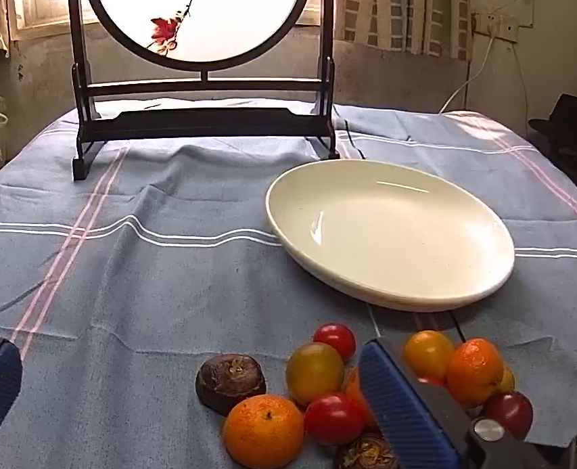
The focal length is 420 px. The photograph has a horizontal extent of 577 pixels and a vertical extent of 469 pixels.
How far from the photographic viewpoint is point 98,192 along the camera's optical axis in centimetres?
45.0

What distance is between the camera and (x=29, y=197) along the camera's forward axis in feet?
1.375

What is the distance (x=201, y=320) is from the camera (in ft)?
0.978

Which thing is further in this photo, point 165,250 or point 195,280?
point 165,250

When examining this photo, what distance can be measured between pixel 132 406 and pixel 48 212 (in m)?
0.277

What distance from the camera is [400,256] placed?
39.1 cm

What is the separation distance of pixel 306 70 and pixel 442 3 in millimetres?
475

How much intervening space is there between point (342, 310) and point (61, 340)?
215mm

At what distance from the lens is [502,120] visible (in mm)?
1308

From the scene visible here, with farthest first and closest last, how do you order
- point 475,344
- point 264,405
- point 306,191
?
point 306,191, point 475,344, point 264,405

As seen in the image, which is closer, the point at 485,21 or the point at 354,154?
the point at 354,154

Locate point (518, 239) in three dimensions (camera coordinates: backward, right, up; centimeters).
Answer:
(-44.6, 28.0, -0.7)

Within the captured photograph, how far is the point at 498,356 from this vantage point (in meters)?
0.237

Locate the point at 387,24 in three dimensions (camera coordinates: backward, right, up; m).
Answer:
(-0.984, 0.288, 0.543)

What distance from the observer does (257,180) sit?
515mm

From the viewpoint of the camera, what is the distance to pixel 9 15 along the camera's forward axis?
93.7 centimetres

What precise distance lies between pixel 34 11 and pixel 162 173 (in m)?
1.085

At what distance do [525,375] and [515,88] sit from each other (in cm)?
133.5

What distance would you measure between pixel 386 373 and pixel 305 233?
30.6 cm

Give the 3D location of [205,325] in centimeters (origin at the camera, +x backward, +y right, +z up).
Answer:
(-29.4, -5.9, -6.7)

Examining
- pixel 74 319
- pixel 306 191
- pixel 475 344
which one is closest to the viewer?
pixel 475 344

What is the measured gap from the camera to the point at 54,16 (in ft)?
3.530
